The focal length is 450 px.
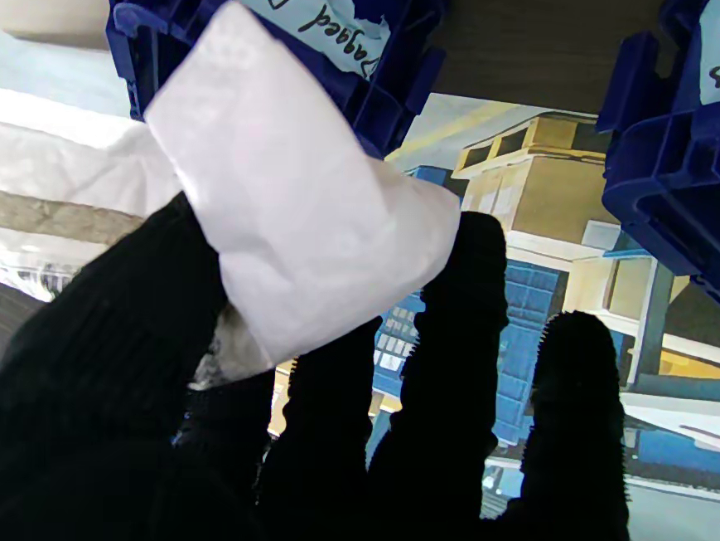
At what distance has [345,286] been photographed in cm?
8.6

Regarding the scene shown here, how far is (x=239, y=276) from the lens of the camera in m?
0.083

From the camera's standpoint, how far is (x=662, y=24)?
26.8 centimetres

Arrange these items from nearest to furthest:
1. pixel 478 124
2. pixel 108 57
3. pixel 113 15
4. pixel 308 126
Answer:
1. pixel 308 126
2. pixel 113 15
3. pixel 478 124
4. pixel 108 57

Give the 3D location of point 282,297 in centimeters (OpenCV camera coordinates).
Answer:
(-1.5, 0.5, 8.5)

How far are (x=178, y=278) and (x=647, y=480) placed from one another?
1.293 feet

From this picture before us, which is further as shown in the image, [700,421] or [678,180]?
[700,421]

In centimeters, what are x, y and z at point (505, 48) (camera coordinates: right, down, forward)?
(11.5, -17.6, 37.1)

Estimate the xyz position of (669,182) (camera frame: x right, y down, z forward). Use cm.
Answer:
(14.2, -4.1, 22.2)

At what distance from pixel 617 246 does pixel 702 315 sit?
0.089 m

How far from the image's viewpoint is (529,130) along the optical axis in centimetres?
51.0

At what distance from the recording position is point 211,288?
0.079 metres

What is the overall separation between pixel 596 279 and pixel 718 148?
22.7cm

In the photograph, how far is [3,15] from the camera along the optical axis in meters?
0.637

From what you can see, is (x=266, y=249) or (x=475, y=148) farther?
(x=475, y=148)

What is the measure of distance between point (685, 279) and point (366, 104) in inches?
12.34

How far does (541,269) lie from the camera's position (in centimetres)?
43.6

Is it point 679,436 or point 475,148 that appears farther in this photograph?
point 475,148

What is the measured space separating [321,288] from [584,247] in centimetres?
43.0

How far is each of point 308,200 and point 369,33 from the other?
0.258 meters

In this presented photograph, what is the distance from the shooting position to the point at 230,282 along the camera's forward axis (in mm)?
83

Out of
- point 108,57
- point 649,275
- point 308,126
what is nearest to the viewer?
point 308,126

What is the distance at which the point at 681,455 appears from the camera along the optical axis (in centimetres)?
35.1
